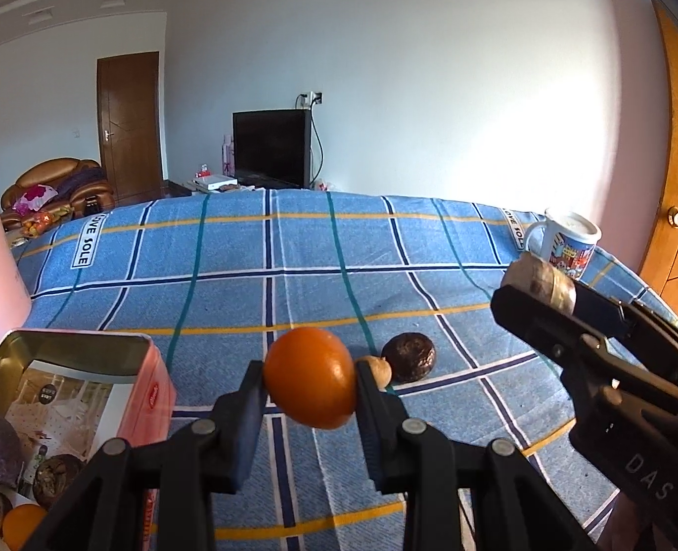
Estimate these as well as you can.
Query: Compute the depth of the spot at <425, 143> in camera coordinates. In feet, please. A rough figure will do.
Result: roughly 4 ft
Query: Depth reading at the spot at <472, 304> in feet? A rough figure will do.
Result: roughly 1 ft
Query: i need the depth for the spot at <61, 180>
In feet, please. A rough figure will do.
Result: roughly 7 ft
Query: Need the farther of the spot at <250, 281> and the spot at <387, 372> from the camera.
Result: the spot at <250, 281>
